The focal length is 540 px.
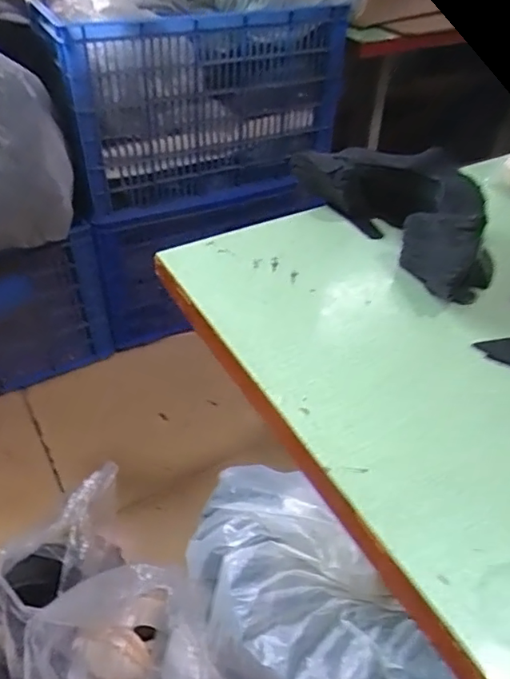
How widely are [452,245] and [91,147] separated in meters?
0.90

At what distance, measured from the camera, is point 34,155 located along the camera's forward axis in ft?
3.26

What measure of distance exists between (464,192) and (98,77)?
791 millimetres

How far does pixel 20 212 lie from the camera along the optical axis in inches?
39.45

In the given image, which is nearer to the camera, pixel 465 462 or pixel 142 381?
pixel 465 462

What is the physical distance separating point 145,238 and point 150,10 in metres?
0.48

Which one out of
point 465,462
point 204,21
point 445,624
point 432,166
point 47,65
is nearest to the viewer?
point 445,624

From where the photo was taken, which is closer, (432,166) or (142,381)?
(432,166)

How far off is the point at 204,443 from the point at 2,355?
540 mm

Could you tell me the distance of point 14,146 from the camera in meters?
0.98

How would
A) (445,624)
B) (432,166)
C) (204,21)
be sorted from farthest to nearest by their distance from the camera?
(204,21) → (432,166) → (445,624)

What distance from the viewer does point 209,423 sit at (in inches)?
51.33

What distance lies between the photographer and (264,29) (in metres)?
1.25

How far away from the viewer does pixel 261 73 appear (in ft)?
4.23

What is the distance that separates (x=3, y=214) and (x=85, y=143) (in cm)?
25.6

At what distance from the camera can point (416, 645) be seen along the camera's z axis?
20.21 inches

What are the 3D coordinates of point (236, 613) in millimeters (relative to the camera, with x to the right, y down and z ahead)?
(-20, 287, 567)

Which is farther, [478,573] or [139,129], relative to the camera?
[139,129]

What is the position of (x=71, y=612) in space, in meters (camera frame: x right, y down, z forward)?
(-0.245, 0.364, 0.721)

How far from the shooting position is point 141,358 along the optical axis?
4.712 feet

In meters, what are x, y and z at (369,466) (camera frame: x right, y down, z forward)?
(0.081, 0.090, 0.383)

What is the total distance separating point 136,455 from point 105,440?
0.297 ft

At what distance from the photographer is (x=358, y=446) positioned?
15.54 inches
